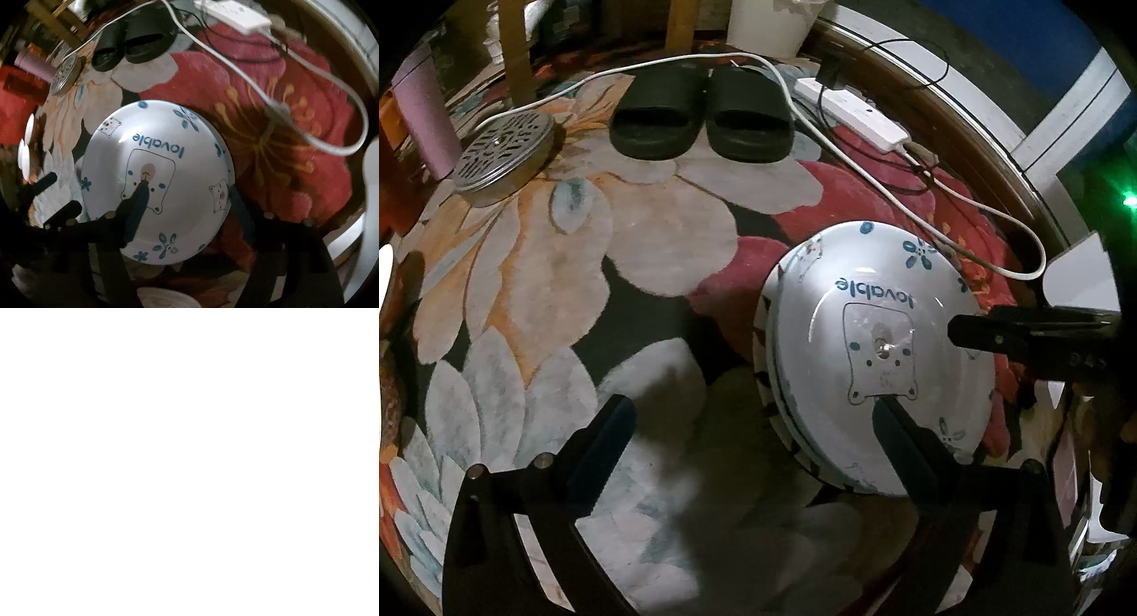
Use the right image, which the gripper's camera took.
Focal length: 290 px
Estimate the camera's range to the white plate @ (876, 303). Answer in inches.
8.0 in

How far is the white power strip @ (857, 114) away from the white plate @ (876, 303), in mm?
314 mm

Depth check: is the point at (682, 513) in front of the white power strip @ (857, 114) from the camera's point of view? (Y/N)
Y

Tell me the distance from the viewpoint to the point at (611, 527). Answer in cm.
13.6 cm

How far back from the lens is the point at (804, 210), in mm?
260 mm

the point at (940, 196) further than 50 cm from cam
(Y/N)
N

